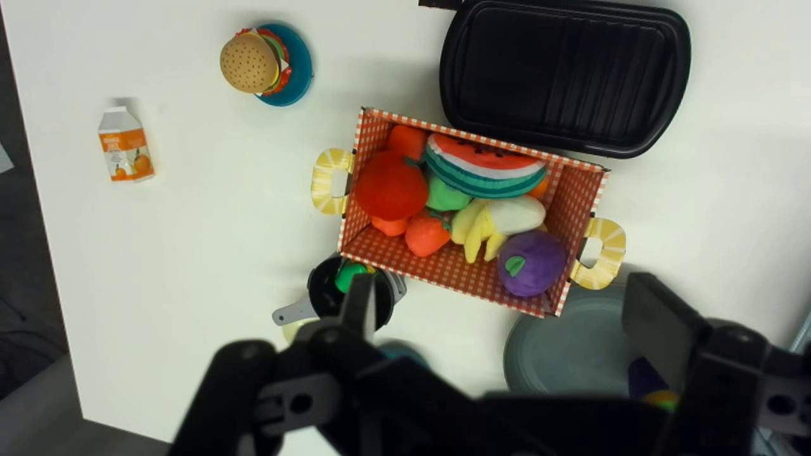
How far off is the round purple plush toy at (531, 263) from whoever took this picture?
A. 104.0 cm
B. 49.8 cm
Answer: B
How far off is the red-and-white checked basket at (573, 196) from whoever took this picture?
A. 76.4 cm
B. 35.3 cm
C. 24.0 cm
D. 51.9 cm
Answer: D
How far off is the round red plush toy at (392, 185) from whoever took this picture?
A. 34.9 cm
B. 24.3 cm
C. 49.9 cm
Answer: C
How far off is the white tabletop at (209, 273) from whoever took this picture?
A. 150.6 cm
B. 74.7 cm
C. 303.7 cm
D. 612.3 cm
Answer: B
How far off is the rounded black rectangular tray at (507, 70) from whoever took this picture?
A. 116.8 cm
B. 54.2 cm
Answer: B
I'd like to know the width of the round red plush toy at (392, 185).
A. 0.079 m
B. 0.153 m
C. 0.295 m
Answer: A
